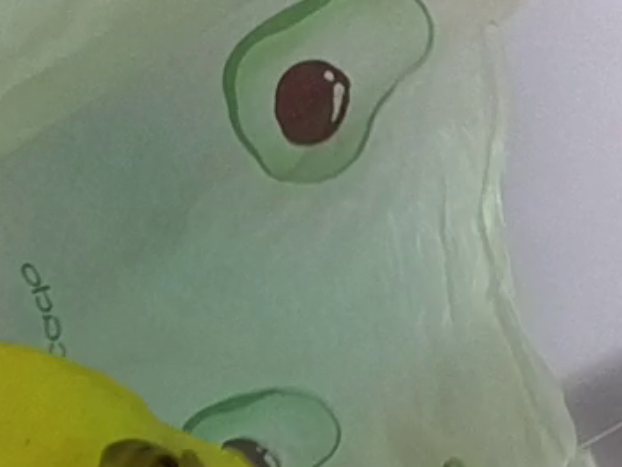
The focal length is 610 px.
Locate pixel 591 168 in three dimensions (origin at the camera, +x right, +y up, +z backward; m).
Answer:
(0.270, 0.066, -0.546)

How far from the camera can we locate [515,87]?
0.56 m

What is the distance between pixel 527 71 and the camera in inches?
21.59

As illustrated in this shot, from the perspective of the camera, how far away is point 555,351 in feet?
2.00

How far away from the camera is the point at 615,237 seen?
0.55 meters

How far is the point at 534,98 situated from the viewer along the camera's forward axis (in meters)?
0.55

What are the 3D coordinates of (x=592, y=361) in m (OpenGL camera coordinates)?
(0.303, -0.127, -0.593)

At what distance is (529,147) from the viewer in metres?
0.57

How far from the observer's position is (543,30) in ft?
1.74

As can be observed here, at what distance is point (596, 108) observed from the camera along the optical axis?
527 millimetres
